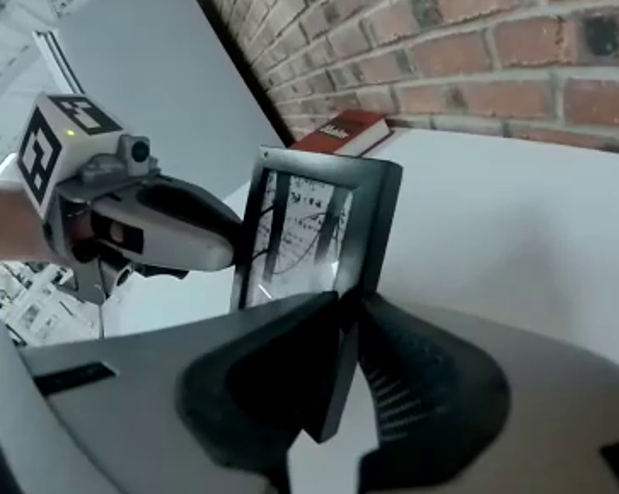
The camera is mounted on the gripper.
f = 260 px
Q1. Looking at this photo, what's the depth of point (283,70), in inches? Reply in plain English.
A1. It's about 24.5in away.

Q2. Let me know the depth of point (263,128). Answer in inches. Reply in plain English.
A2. Looks like 35.9in.

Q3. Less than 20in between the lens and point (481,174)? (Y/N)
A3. Y

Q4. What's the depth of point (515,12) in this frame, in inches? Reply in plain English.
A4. The depth is 4.6in.

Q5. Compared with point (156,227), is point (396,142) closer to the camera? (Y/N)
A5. N

